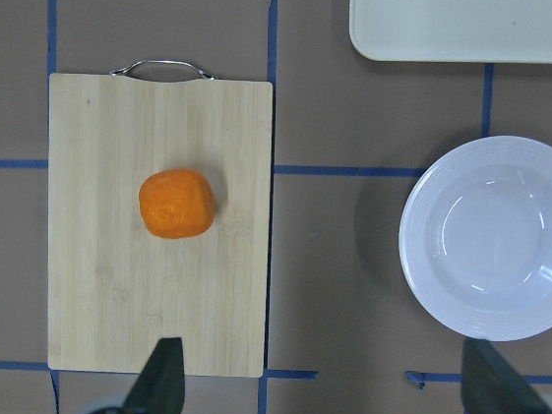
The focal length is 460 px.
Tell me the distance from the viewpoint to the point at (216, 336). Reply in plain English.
The point at (216, 336) sits 48.6 cm from the camera.
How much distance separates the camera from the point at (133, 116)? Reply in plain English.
The z-distance from the camera to the point at (133, 116) is 44.4 cm.
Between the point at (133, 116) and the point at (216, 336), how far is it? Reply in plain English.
The estimated distance from the point at (133, 116) to the point at (216, 336) is 24.3 cm.
